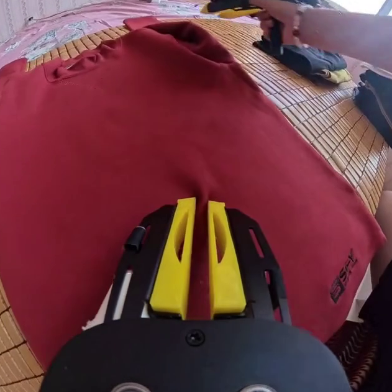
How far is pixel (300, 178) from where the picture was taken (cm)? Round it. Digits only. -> 20
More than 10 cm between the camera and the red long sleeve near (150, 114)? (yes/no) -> yes
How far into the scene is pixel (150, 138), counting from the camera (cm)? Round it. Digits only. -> 19
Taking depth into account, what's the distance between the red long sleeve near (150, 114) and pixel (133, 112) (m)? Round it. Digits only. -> 0.02
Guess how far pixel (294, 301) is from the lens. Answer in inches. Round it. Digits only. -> 5
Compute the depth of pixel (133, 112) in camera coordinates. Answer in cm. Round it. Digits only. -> 20
